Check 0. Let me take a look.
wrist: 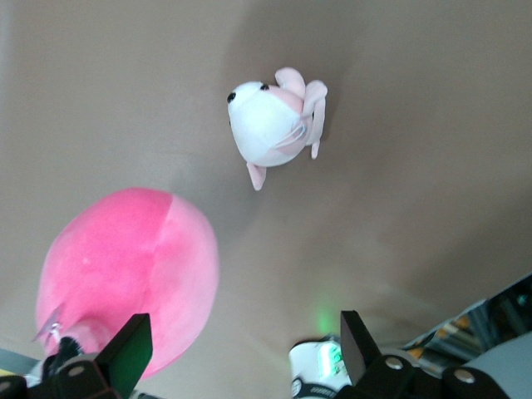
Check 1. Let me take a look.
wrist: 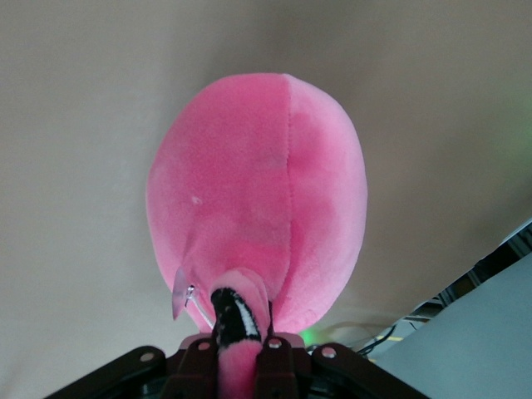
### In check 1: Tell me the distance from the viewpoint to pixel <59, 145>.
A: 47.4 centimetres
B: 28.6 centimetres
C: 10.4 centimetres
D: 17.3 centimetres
A

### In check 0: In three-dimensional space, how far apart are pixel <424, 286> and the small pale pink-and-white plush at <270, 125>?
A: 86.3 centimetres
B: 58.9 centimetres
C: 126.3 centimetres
B

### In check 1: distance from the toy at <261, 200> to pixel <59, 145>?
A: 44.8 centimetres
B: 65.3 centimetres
A

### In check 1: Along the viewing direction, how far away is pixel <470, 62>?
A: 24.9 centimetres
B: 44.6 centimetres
B

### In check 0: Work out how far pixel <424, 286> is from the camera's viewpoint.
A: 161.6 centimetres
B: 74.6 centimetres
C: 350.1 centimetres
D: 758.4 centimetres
B

